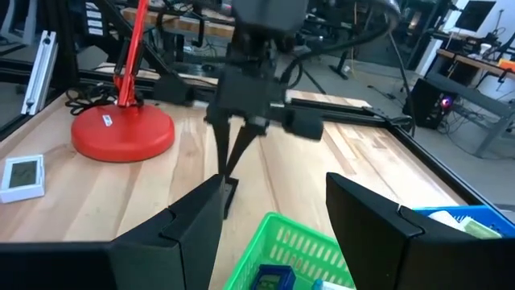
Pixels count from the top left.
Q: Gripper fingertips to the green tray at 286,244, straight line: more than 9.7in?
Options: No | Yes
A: No
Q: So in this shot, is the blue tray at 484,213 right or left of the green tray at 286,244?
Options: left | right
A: right
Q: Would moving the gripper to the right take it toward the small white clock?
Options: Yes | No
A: No
